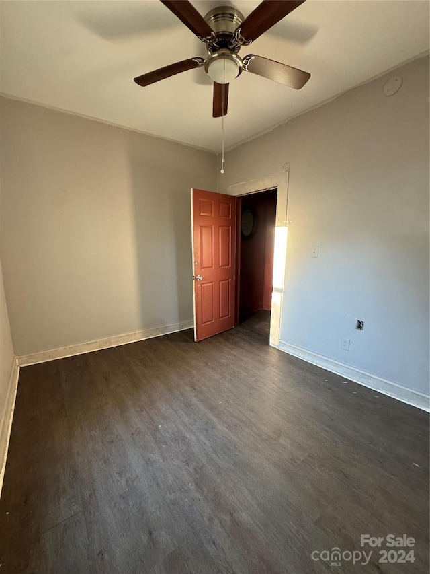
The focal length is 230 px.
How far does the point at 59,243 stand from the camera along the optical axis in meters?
2.61

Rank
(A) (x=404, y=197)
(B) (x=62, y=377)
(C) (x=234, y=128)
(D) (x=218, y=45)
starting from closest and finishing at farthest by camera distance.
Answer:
1. (D) (x=218, y=45)
2. (A) (x=404, y=197)
3. (B) (x=62, y=377)
4. (C) (x=234, y=128)

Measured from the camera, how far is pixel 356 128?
2.08 meters

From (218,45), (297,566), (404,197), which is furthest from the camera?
(404,197)

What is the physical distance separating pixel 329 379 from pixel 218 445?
137 cm

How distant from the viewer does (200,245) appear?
3074 mm

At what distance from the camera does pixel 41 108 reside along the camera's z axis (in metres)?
2.35

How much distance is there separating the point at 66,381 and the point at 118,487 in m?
1.37

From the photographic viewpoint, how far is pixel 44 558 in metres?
1.01

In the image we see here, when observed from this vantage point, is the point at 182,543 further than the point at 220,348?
No

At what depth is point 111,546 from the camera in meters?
1.05

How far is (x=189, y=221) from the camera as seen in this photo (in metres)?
3.54

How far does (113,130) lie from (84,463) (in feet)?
10.8

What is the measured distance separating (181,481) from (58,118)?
11.4 feet

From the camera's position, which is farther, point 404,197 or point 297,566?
point 404,197

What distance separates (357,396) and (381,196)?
1.78 m

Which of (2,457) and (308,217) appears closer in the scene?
(2,457)

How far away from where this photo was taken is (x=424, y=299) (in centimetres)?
183

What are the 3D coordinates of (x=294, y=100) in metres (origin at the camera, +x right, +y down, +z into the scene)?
(0.78, -1.83, 2.24)

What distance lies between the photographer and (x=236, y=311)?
373 centimetres

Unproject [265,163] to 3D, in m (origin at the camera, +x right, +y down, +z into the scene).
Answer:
(0.64, -1.57, 2.90)

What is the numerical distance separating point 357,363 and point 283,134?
2.63 metres

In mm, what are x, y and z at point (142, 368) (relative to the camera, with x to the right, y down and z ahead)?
(-806, 907, 2549)
